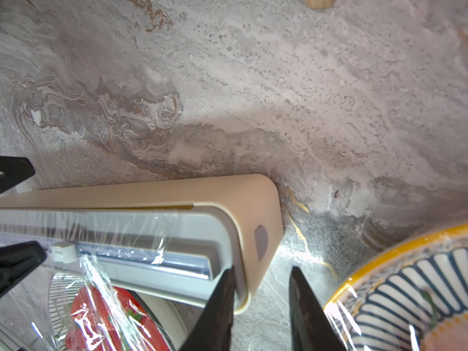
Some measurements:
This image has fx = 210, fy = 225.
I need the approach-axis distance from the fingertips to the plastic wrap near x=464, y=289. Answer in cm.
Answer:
0.6 centimetres
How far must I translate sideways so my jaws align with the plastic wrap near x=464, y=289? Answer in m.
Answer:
right by 0.102 metres
